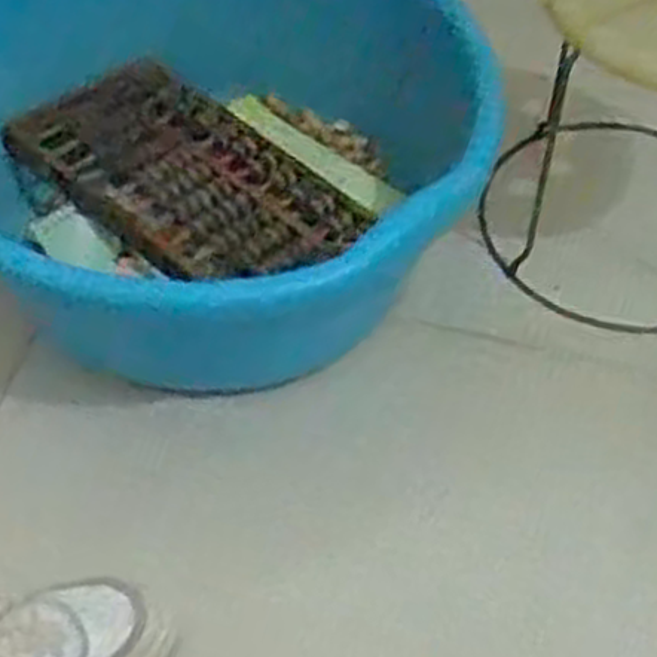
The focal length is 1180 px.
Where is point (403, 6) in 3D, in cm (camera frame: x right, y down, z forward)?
(6.6, -27.8, 103.4)

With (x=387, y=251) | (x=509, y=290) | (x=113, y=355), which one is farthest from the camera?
(x=509, y=290)

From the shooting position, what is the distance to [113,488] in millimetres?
1013

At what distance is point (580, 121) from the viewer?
117.5cm

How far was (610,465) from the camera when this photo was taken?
3.277 ft

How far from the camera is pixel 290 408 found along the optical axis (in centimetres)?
103.2

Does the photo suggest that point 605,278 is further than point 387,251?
Yes

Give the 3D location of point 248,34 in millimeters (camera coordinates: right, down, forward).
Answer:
(-74, -276, 1138)

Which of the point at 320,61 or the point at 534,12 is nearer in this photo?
the point at 534,12

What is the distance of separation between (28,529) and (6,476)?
5.1 centimetres

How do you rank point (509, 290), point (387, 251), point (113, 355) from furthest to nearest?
1. point (509, 290)
2. point (113, 355)
3. point (387, 251)

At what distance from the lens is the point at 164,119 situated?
1100 millimetres

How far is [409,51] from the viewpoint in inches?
41.60

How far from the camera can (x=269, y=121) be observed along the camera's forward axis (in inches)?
46.13

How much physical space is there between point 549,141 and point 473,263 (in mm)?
164

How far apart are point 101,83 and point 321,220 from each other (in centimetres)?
27.9

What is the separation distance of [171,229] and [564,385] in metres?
0.370

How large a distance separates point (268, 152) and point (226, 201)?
0.059 meters

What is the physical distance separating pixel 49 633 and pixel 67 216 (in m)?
0.420

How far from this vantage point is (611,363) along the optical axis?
1044 millimetres

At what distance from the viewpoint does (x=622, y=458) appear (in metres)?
0.998

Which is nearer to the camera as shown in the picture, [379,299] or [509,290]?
[379,299]

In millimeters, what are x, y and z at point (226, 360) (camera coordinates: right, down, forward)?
(-82, 26, 968)
